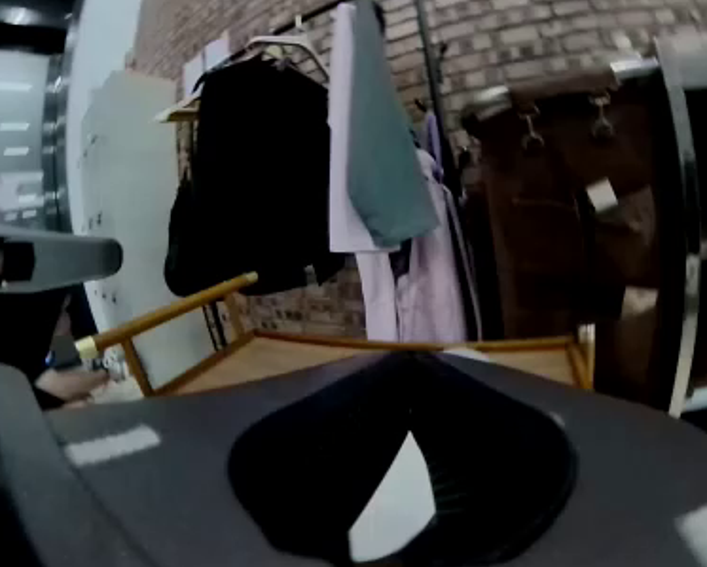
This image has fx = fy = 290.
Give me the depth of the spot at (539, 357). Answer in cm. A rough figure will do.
approximately 36 cm
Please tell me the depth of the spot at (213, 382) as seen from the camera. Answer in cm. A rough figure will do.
approximately 53 cm
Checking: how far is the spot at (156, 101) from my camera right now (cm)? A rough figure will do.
approximately 136 cm
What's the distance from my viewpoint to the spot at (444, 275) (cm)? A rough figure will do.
approximately 52 cm
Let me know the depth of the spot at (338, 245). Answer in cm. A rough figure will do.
approximately 51 cm
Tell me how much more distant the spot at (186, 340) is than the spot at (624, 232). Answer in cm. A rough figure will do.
approximately 151 cm
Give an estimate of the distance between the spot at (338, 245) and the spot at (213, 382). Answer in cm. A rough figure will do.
approximately 34 cm
